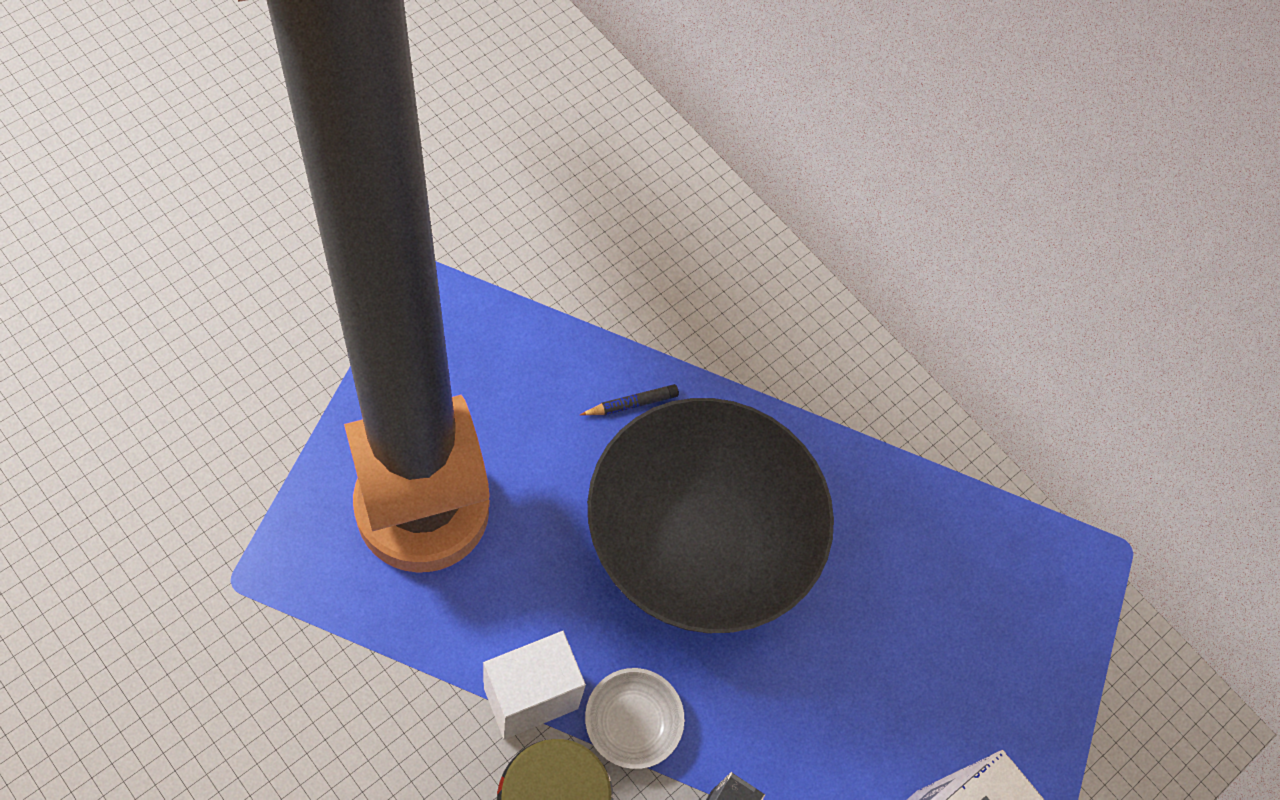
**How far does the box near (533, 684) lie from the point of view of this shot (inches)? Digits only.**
36.1

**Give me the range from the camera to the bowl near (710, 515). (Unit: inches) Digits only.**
42.4

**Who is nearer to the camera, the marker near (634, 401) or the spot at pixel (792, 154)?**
marker near (634, 401)

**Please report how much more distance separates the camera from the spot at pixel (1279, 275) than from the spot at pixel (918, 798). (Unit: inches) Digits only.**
46.0

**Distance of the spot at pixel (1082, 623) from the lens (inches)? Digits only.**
42.4

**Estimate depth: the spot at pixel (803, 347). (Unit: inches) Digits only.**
45.7

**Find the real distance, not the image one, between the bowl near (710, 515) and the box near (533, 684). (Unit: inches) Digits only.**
9.3

